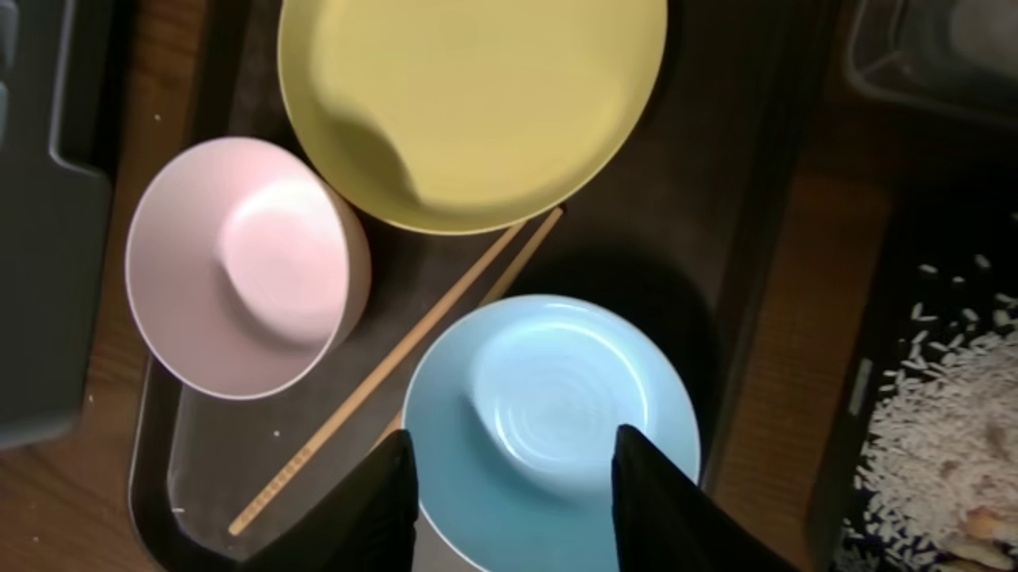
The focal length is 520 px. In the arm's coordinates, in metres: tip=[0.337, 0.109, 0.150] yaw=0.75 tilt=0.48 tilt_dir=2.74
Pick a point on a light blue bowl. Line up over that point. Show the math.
Light blue bowl: pixel (543, 372)
Going straight down, the gripper lands at: (573, 360)
Offset right in the image ≈ -0.014 m
Offset up in the image ≈ -0.006 m
Image right, in the arm's axes = (cos(yaw), sin(yaw)) = (cos(0.75), sin(0.75)) = (0.732, 0.682)
Image up, in the arm's axes = (-sin(yaw), cos(yaw)) = (-0.682, 0.732)
Move = offset right × image right + offset up × image up = -0.014 × (0.732, 0.682) + (-0.006) × (-0.682, 0.732) = (-0.006, -0.014) m
Goal = tip + move = (0.337, 0.109) + (-0.006, -0.014) = (0.331, 0.095) m
Length of the move = √((-0.006)² + (-0.014)²) = 0.015 m
Lined up before the move (within 0.02 m)? 0.015 < 0.02, so yes
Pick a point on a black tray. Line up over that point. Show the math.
Black tray: pixel (659, 245)
Going straight down, the gripper lands at: (573, 360)
Offset right in the image ≈ 0.039 m
Offset up in the image ≈ 0.055 m
Image right, in the arm's axes = (cos(yaw), sin(yaw)) = (cos(0.75), sin(0.75)) = (0.732, 0.682)
Image up, in the arm's axes = (-sin(yaw), cos(yaw)) = (-0.682, 0.732)
Move = offset right × image right + offset up × image up = 0.039 × (0.732, 0.682) + 0.055 × (-0.682, 0.732) = (-0.009, 0.067) m
Goal = tip + move = (0.337, 0.109) + (-0.009, 0.067) = (0.328, 0.176) m
Length of the move = √((-0.009)² + 0.067²) = 0.068 m
Lined up before the move (within 0.02 m)? 0.068 ≥ 0.02, so no
